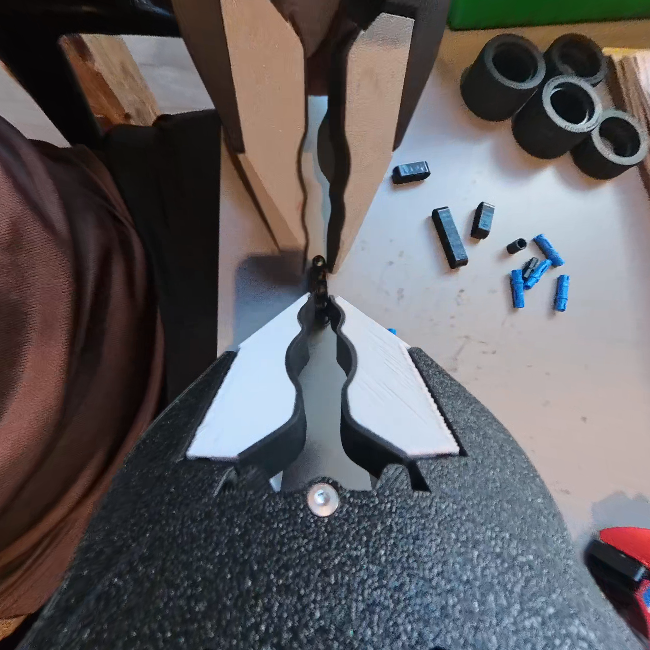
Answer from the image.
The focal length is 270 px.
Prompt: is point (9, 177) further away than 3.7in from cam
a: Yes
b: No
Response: a

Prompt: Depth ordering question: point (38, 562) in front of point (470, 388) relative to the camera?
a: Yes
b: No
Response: b

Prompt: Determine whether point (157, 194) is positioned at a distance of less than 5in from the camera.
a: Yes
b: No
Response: b

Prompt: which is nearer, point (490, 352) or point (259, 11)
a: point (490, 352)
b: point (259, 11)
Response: b

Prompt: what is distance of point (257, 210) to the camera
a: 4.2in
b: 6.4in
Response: b

